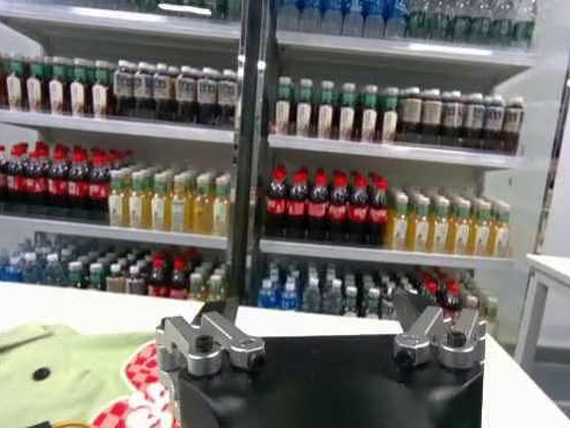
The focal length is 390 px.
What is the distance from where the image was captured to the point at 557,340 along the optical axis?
1957 millimetres

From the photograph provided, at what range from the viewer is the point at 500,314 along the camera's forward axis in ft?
4.381

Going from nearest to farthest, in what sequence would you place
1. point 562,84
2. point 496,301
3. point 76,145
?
1. point 562,84
2. point 496,301
3. point 76,145

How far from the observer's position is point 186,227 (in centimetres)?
135.1

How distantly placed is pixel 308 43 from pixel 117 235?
90.1 cm

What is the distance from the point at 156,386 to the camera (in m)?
0.366

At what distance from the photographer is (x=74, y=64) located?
1.329 m

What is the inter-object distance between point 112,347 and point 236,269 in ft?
2.765

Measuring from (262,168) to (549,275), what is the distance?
0.898 m

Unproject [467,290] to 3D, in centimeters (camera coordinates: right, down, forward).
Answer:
(68.3, 28.5, 139.5)

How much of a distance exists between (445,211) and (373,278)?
0.376m

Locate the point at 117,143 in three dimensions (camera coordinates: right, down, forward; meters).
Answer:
(-0.683, -0.287, 1.622)

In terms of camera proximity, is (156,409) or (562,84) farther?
(562,84)

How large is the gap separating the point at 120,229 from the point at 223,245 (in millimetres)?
351

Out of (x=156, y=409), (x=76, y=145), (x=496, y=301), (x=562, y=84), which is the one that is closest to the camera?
(x=156, y=409)

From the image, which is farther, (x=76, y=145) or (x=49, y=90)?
(x=76, y=145)

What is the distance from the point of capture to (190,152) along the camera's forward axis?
1604 millimetres

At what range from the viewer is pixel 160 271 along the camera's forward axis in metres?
1.369

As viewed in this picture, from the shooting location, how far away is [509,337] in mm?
1311

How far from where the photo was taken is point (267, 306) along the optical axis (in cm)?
134.1

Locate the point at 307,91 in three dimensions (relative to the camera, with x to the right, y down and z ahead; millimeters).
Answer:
(76, -413, 1303)

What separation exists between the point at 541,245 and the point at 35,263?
1687mm
